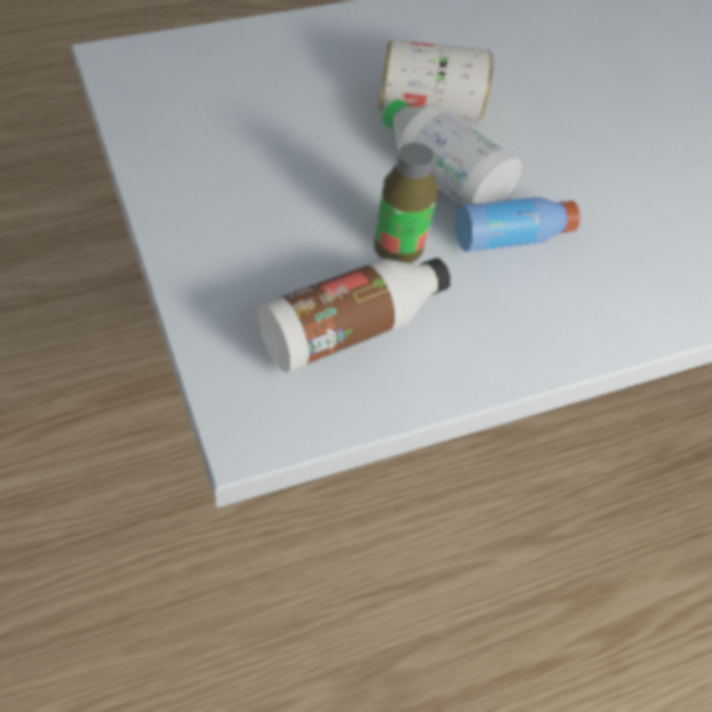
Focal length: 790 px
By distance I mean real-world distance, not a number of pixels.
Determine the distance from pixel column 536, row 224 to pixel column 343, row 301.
21.8 centimetres
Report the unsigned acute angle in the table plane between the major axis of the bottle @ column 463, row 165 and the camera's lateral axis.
50°
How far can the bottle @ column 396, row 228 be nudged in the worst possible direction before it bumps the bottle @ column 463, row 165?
4.6 centimetres
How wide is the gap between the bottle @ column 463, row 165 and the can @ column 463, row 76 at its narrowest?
0.7 centimetres
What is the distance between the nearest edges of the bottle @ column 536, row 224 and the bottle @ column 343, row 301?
5.2 centimetres
